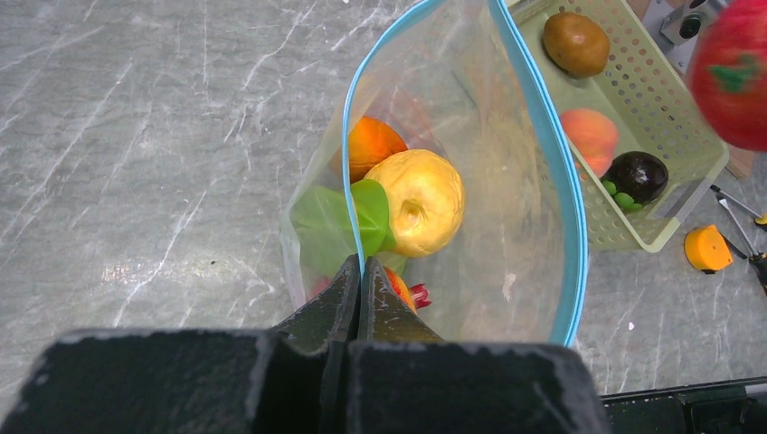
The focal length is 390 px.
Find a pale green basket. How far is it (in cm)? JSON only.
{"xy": [673, 108], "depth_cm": 47.8}
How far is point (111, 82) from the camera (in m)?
0.331
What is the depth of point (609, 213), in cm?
39.0
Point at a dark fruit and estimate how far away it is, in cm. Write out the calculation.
Location: (637, 174)
Edges: (614, 159), (662, 190)
Size in the image = √((662 − 614)² + (190 − 159)²) = 57 px
Physical size ≈ 6.4 cm
Depth = focal length × physical size ÷ size in the image = 390 × 6.4 ÷ 57 = 43.8 cm
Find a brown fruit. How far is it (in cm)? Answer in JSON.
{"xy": [575, 42], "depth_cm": 45.9}
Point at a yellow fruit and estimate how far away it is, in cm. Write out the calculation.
Location: (421, 200)
Edges: (396, 153), (442, 247)
Size in the image = √((442 − 396)² + (247 − 153)²) = 105 px
Physical size ≈ 6.6 cm
Depth = focal length × physical size ÷ size in the image = 390 × 6.6 ÷ 105 = 24.5 cm
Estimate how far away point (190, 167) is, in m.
0.338
